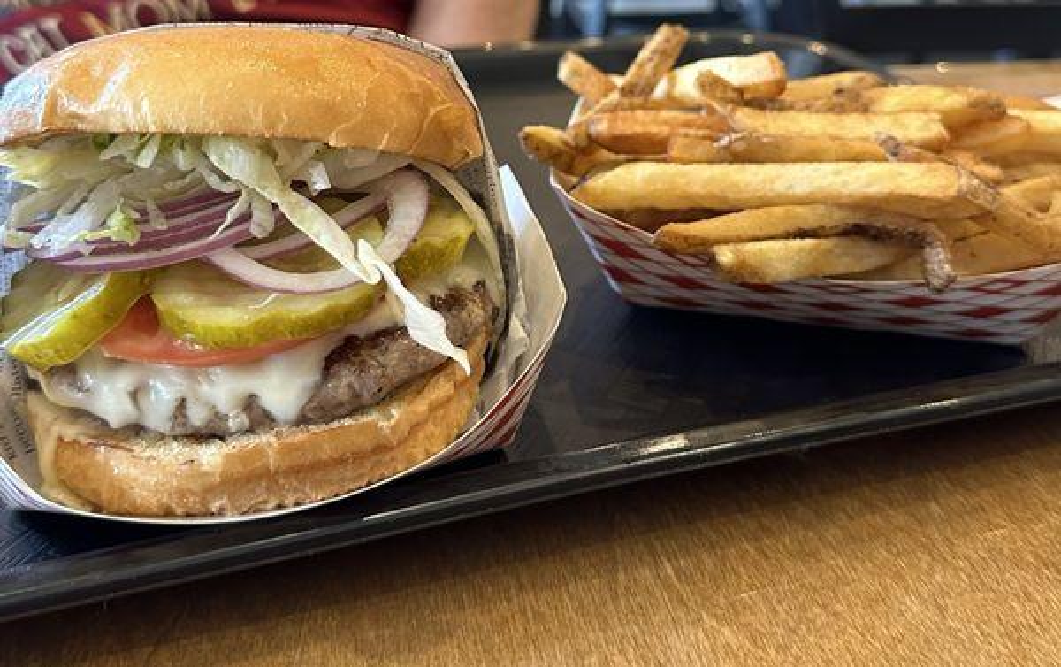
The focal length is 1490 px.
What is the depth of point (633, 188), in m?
0.383
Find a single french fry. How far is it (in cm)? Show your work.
Pixel: (786, 186)
Opposite edges: (580, 186), (987, 186)
Apparent size = 987 - 580 = 407 px
Physical size ≈ 10.2 cm
Distance = focal length × physical size / apparent size = 1490 × 10.2 / 407 = 37.3 cm
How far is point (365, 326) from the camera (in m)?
0.351
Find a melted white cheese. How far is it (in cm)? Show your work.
Pixel: (225, 383)
Opposite edges: (52, 400), (480, 280)
Apparent size = √((480 - 52)² + (400 - 280)²) = 445 px
Physical size ≈ 10.2 cm
Distance = focal length × physical size / apparent size = 1490 × 10.2 / 445 = 34.2 cm
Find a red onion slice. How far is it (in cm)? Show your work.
Pixel: (388, 250)
Opposite edges: (241, 282), (427, 202)
Apparent size = √((427 - 241)² + (282 - 202)²) = 202 px
Physical size ≈ 4.7 cm
Distance = focal length × physical size / apparent size = 1490 × 4.7 / 202 = 34.7 cm
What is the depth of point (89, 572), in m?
0.317
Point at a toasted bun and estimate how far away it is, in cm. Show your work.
Pixel: (250, 457)
Opposite edges: (45, 478), (465, 421)
Apparent size = √((465 - 45)² + (478 - 421)²) = 424 px
Physical size ≈ 9.7 cm
Distance = focal length × physical size / apparent size = 1490 × 9.7 / 424 = 34.1 cm
